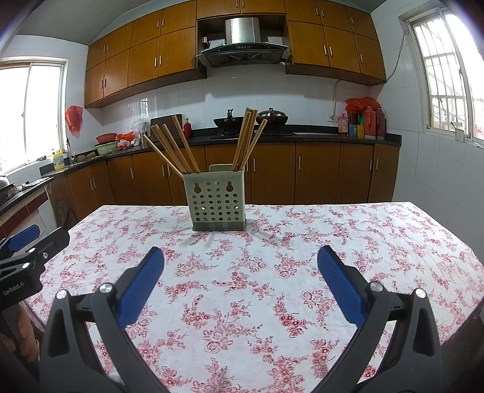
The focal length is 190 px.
What distance separates the range hood located at (x=242, y=47) from the camera?
124.1 cm
Measure the width of the pale green perforated utensil holder located at (x=215, y=194) from the image.
12.7 cm
For this image, determine the depth of the floral cloth located at (x=241, y=311).
22.1 cm
What is the Euclidean distance between the range hood located at (x=242, y=47) and the floral cloth located at (x=241, y=311)?
179.8 cm
Tell me how far into the scene the pale green perforated utensil holder located at (x=215, y=194) sits, measured from the camera.
39.3 cm
